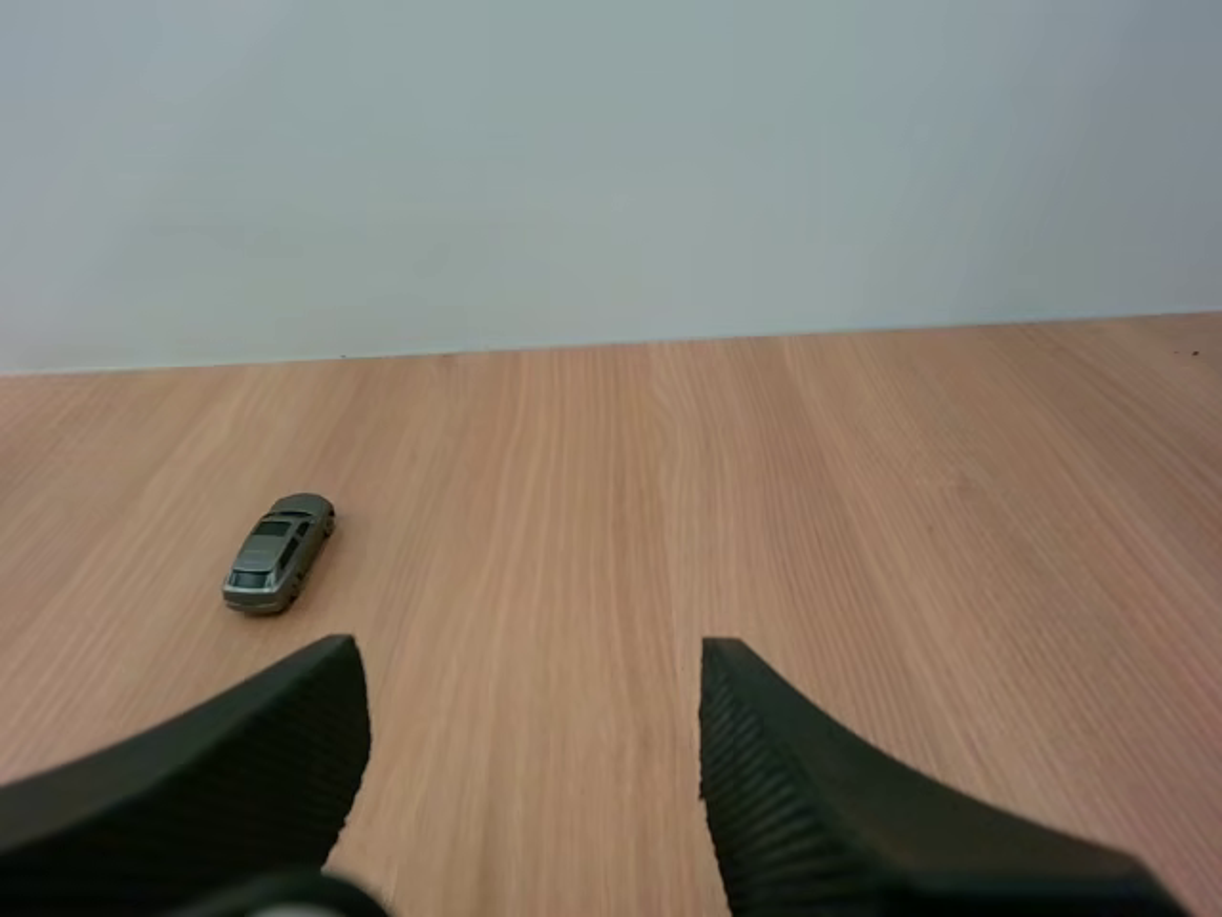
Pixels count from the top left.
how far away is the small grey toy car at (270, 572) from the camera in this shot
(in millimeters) 296
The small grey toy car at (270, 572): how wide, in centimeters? 2.8
